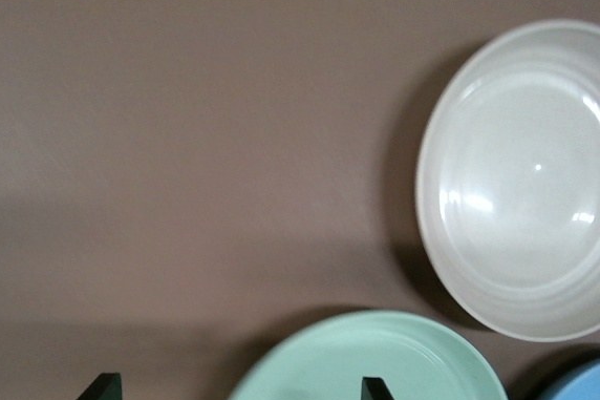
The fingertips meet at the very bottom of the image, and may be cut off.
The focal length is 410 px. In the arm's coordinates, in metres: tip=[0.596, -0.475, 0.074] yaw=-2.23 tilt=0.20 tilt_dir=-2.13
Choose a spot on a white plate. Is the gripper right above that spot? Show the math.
White plate: at (516, 186)
Going straight down, the gripper lands at: (225, 340)
Gap right in the image ≈ 0.190 m
Gap up in the image ≈ 0.088 m
Image right, in the arm's axes = (cos(yaw), sin(yaw)) = (cos(-2.23), sin(-2.23)) = (-0.612, -0.790)
Image up, in the arm's axes = (-sin(yaw), cos(yaw)) = (0.790, -0.612)
Move = gap right × image right + gap up × image up = 0.190 × (-0.612, -0.790) + 0.088 × (0.790, -0.612) = (-0.047, -0.204) m
New position = tip + move = (0.596, -0.475) + (-0.047, -0.204) = (0.549, -0.679) m
Length of the move = √((-0.047)² + (-0.204)²) = 0.209 m
Lined up (within 0.02 m)? 0.209 ≥ 0.02, so no
